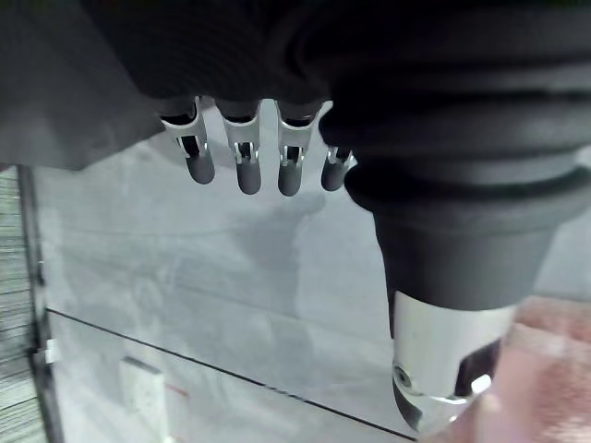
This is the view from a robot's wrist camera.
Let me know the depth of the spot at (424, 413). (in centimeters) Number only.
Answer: 9.5
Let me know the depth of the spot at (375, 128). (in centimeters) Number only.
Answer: 5.1
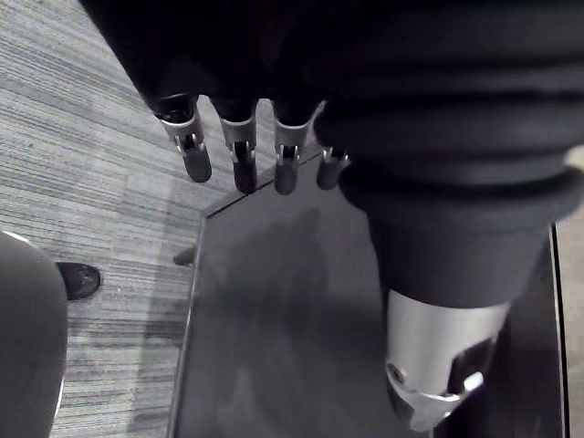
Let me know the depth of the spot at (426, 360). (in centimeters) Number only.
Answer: 7.9
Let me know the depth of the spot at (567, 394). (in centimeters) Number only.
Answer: 9.5
